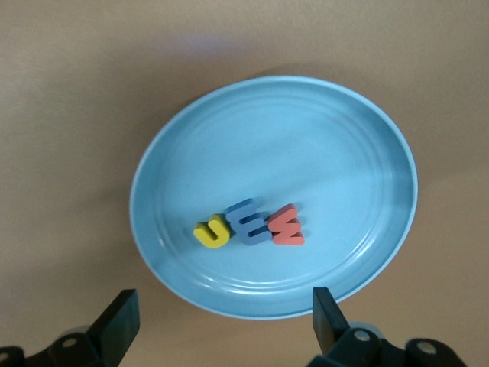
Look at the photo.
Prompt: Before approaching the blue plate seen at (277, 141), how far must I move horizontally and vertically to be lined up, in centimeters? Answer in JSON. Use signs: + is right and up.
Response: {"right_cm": 3.2, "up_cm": 8.4}

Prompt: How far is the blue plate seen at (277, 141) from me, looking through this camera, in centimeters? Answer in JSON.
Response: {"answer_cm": 19.9}

